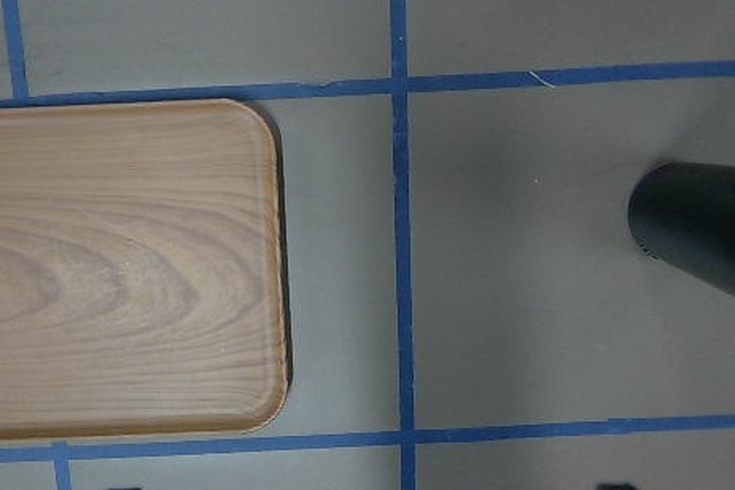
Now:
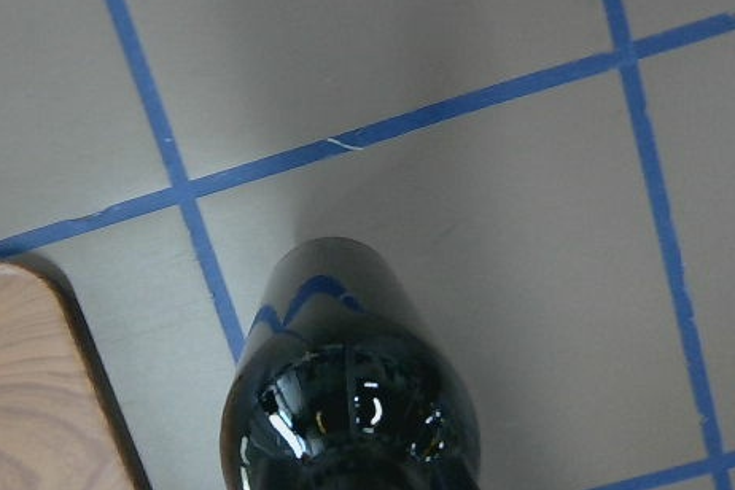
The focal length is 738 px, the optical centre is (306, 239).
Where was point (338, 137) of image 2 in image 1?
[538, 72]
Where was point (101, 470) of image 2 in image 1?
[254, 304]
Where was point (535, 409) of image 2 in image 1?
[626, 342]
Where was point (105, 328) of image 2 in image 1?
[298, 183]
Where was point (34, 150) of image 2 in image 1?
[287, 16]
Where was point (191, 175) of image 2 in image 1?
[410, 73]
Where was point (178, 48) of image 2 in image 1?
out of view
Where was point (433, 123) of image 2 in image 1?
[616, 83]
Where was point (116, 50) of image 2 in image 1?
out of view
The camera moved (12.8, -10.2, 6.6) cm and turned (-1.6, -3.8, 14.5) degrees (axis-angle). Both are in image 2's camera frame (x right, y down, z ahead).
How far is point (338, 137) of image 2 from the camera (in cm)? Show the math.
Match in image 1: (538, 72)
Lens distortion: small
Without the rotation = (538, 72) rotated by (1.6, 3.8, -14.5) degrees = (541, -14)
Disparity in x = 541 - 338 = 203 px
Pixels from centre = 541 - 306 = 235 px
Depth = (focal length × move right - pixels from centre × move ahead) / disparity = (738 × 12.8 - 235 × 6.6) / 203 = (9446.4 - 1551) / 203 = 7895.4 / 203 = 38.9 cm
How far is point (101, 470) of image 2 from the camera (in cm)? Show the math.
Match in image 1: (254, 304)
Lens distortion: small
Without the rotation = (254, 304) rotated by (1.6, 3.8, -14.5) degrees = (318, 288)
Disparity in x = 318 - 101 = 217 px
Pixels from centre = 318 - 306 = 12 px
Depth = (focal length × move right - pixels from centre × move ahead) / disparity = (738 × 12.8 - 12 × 6.6) / 217 = (9446.4 - 79.2) / 217 = 9367.2 / 217 = 43.2 cm
